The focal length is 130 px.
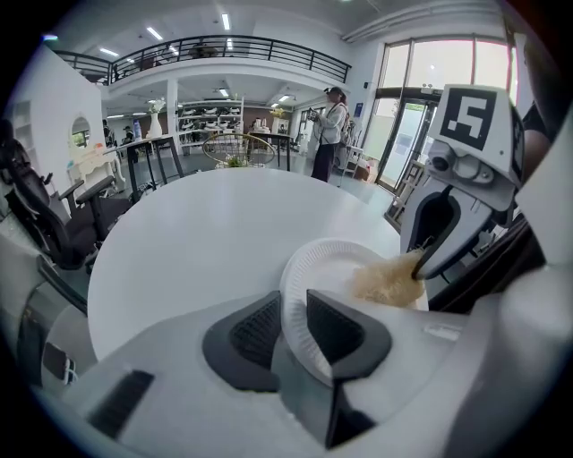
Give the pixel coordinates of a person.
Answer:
(329,133)

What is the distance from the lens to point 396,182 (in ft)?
8.22

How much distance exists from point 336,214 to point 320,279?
0.462 feet

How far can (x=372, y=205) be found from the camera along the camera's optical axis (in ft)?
6.30

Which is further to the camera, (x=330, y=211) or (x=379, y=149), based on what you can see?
(x=379, y=149)

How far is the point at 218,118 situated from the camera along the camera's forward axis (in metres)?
2.77

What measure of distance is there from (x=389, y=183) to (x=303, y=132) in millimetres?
3043

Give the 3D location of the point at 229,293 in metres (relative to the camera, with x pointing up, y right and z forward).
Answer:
(-0.060, -0.054, 0.106)

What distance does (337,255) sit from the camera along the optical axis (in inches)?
6.31

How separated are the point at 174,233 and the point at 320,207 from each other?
0.752ft

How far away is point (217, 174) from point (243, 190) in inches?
3.72

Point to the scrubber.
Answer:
(385, 282)

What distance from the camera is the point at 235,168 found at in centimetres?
31.3

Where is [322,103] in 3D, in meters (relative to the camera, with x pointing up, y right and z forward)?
(3.944, 1.023, 3.399)

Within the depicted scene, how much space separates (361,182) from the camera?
2772mm

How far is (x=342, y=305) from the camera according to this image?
0.08 m

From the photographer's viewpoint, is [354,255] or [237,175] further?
[237,175]

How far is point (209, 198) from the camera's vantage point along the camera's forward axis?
201 millimetres

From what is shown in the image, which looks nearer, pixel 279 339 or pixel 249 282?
pixel 279 339

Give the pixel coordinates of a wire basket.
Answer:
[236,150]
